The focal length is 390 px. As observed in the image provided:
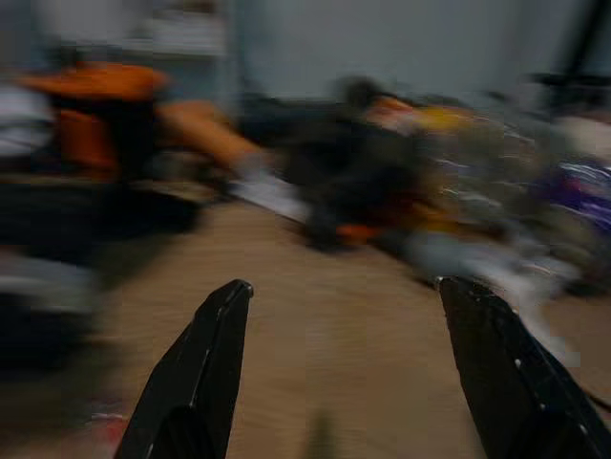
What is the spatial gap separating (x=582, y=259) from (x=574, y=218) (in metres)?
0.024

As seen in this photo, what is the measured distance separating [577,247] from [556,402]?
0.657 ft

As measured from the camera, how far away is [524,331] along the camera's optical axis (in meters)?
0.078

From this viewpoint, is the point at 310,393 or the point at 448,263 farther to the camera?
the point at 448,263

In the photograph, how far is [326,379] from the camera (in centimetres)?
18.0

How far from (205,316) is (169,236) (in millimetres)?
202

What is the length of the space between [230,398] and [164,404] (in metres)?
0.023

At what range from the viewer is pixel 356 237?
0.843 ft

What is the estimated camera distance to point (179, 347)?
7.6 centimetres

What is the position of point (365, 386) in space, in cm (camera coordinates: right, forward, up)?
(2.5, 17.7, -7.2)

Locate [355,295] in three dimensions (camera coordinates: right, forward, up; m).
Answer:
(0.027, 0.229, -0.039)

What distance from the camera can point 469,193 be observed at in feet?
0.769

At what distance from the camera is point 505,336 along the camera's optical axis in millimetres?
77

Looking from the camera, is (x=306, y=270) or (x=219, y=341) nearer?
(x=219, y=341)

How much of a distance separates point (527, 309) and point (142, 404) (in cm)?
21.9

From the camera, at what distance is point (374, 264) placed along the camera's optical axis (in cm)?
25.6

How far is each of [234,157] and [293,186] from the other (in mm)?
71

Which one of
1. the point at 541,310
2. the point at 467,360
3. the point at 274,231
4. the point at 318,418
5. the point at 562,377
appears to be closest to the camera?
the point at 562,377

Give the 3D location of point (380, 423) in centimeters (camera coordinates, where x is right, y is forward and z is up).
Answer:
(2.9, 16.2, -8.1)

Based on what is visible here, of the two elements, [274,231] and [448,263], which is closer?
[448,263]

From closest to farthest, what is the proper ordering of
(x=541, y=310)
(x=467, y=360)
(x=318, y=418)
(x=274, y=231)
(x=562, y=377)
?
(x=562, y=377) → (x=467, y=360) → (x=318, y=418) → (x=541, y=310) → (x=274, y=231)

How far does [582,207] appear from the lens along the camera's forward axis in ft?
0.751

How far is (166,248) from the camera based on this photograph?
10.23 inches
